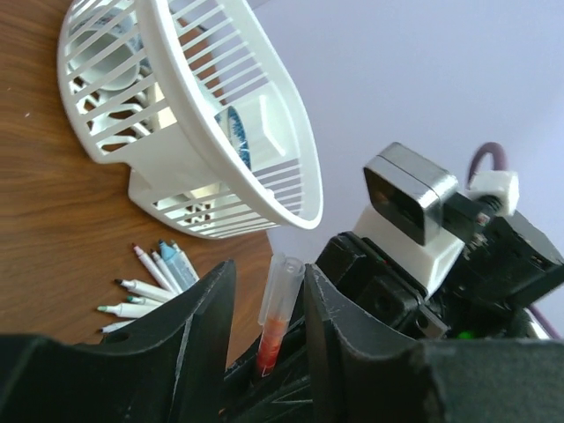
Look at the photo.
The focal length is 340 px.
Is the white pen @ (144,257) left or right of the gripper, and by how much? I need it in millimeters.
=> For the white pen @ (144,257): 151 millimeters left.
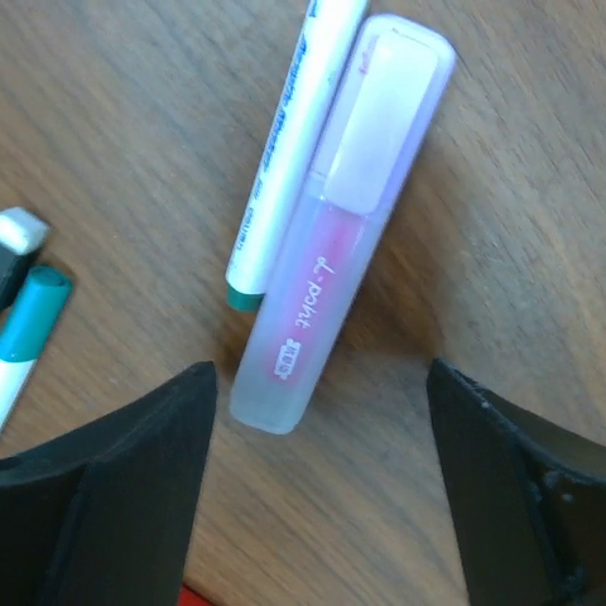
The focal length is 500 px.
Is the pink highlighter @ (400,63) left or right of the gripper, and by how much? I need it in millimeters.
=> For the pink highlighter @ (400,63): 18 millimeters right.
